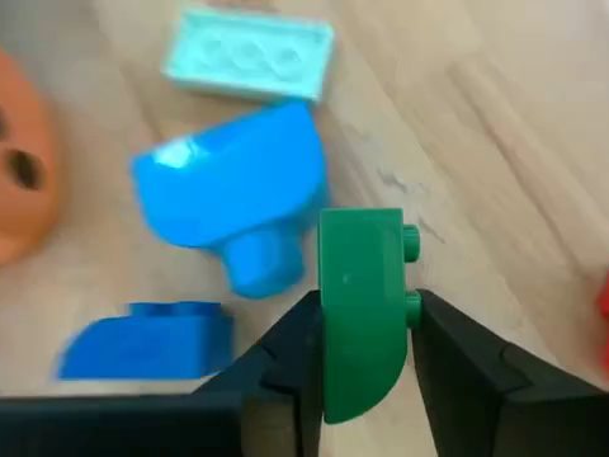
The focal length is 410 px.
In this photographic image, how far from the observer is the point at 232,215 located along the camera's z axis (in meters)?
0.131

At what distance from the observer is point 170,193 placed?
0.137m

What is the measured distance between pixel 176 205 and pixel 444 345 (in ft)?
0.311

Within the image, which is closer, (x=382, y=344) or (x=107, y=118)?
(x=382, y=344)

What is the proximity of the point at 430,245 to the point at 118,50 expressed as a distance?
0.162 metres

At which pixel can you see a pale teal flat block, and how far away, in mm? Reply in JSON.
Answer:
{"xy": [249, 55], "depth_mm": 166}

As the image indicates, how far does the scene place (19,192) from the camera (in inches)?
6.01

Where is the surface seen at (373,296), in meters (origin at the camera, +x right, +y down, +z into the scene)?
(0.015, 0.015, 0.090)

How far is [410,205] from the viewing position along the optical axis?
15.5 cm

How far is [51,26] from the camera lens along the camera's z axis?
0.198 meters

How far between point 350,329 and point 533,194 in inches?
3.99

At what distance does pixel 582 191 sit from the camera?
14.5 cm

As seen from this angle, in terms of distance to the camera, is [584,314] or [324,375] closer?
[324,375]

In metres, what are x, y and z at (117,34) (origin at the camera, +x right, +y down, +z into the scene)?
(-0.085, -0.088, 0.192)

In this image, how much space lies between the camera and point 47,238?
6.97 inches

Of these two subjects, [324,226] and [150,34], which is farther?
[150,34]

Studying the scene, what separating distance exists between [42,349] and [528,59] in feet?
0.740

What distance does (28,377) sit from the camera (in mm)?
166

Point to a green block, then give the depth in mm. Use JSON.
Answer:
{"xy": [360, 292], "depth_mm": 90}
